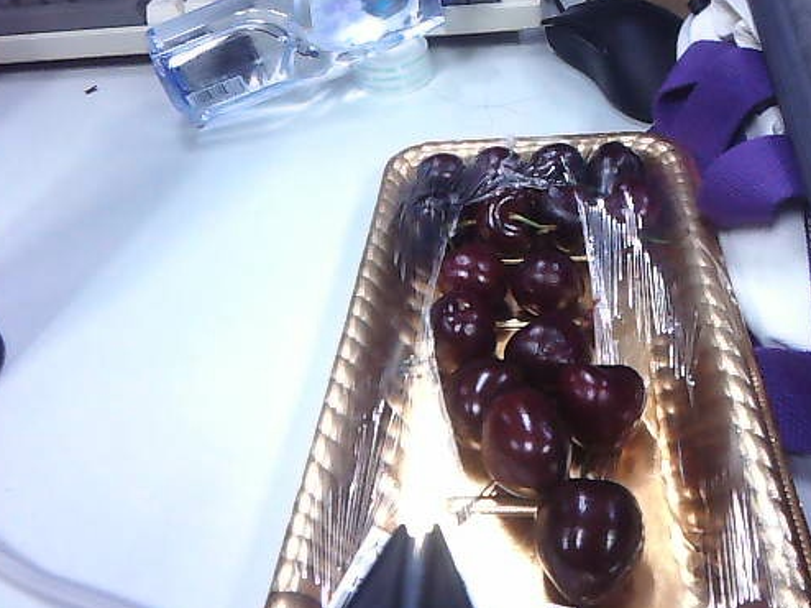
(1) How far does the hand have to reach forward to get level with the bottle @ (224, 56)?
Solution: 32.9 cm
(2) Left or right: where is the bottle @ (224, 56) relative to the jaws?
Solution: left
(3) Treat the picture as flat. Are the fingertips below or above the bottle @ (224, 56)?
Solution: below
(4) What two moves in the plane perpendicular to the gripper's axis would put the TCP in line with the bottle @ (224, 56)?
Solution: left by 14.0 cm / down by 4.8 cm
